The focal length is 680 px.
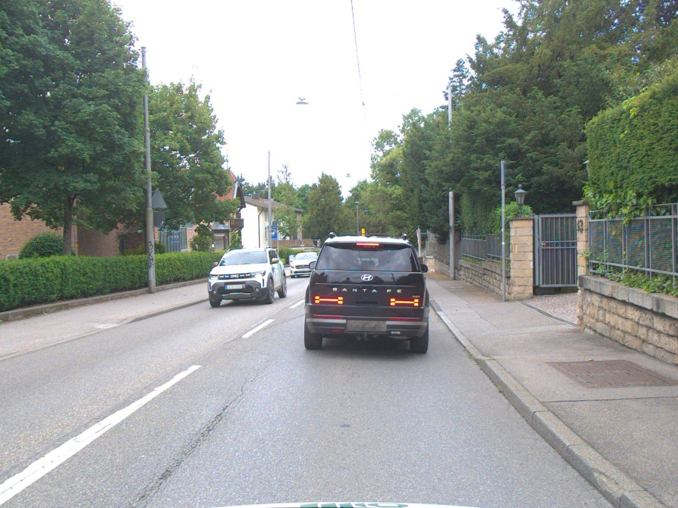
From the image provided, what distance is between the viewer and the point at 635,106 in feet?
29.7

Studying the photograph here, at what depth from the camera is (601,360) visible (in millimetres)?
8630

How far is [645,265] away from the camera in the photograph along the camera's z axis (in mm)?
9124

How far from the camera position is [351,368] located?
9061mm

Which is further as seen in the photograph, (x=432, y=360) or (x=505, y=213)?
(x=505, y=213)

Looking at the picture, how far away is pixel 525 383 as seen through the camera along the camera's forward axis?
7.52m

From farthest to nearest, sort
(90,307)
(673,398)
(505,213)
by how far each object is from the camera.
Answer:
1. (90,307)
2. (505,213)
3. (673,398)

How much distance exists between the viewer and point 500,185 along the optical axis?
67.6ft

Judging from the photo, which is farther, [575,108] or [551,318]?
[575,108]

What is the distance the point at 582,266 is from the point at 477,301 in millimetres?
7012

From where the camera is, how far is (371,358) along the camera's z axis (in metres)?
9.89

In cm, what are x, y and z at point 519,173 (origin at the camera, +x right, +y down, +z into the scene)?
(532, -227, 2037)

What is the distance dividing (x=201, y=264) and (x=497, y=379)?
1094 inches

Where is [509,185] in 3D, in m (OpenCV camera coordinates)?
(5.15, -1.97, 20.81)

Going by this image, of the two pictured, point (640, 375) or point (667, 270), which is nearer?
point (640, 375)

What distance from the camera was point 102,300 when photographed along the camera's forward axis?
21600 millimetres

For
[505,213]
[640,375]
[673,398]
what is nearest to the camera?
[673,398]

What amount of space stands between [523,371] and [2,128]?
25.6 metres

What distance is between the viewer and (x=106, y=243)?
133ft

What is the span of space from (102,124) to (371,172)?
4743cm

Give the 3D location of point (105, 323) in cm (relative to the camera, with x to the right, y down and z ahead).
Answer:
(-542, 154, 1573)

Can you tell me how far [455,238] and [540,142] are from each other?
422 inches

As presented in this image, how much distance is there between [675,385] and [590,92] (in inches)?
588
